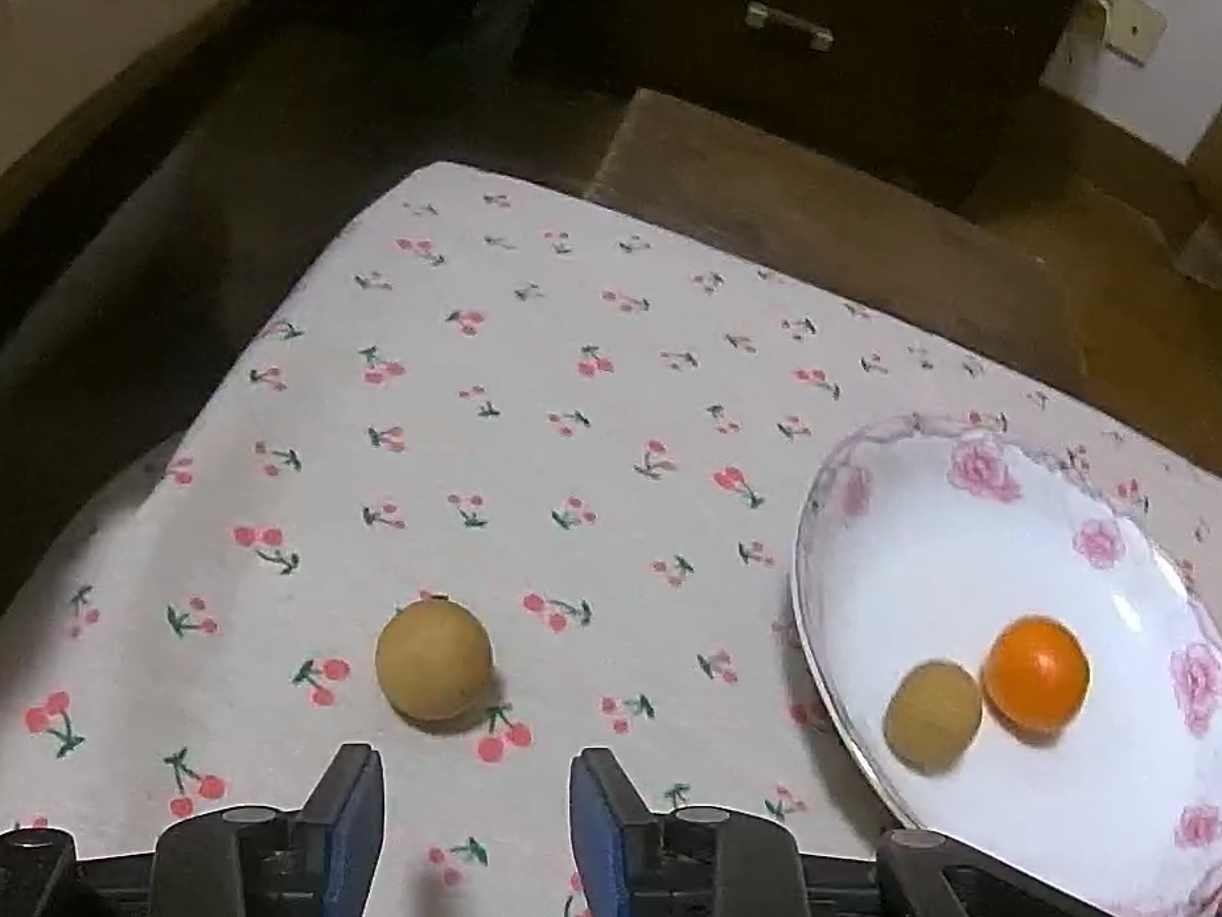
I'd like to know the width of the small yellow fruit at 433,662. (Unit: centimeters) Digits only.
2.8

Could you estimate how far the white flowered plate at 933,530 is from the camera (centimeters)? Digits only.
31.0

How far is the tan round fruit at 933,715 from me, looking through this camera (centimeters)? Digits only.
24.4

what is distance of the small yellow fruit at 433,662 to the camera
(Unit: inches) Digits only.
8.9

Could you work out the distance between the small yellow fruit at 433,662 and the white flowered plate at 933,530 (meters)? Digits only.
0.186

